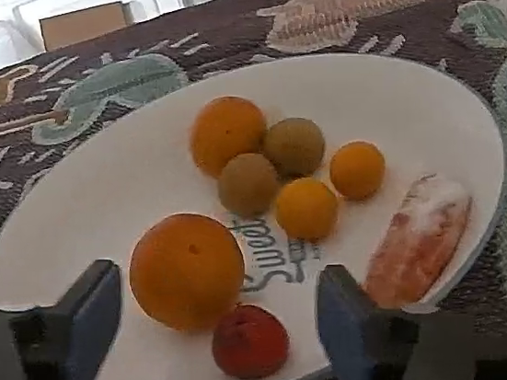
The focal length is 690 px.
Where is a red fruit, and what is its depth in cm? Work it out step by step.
Location: (252, 346)
Opposite edges: (220, 368), (279, 320)
Span in the image = sqrt((279 - 220)^2 + (368 - 320)^2) = 76 px
Physical span: about 2.5 cm
Depth = focal length * physical span / span in the image = 690 * 2.5 / 76 = 22.7 cm
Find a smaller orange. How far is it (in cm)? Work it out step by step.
Location: (355, 171)
Opposite edges: (357, 142), (357, 200)
Span in the image = 200 - 142 = 58 px
Physical span: about 2.4 cm
Depth = focal length * physical span / span in the image = 690 * 2.4 / 58 = 28.6 cm
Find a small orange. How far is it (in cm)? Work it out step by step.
Location: (186, 270)
Opposite edges: (146, 313), (228, 231)
Span in the image = sqrt((228 - 146)^2 + (313 - 231)^2) = 116 px
Physical span: about 4.2 cm
Depth = focal length * physical span / span in the image = 690 * 4.2 / 116 = 25.0 cm
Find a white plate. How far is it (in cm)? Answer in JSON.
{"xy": [130, 175], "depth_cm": 32.6}
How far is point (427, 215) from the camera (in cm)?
21.3
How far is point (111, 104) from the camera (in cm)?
46.0
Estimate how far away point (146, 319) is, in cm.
25.3
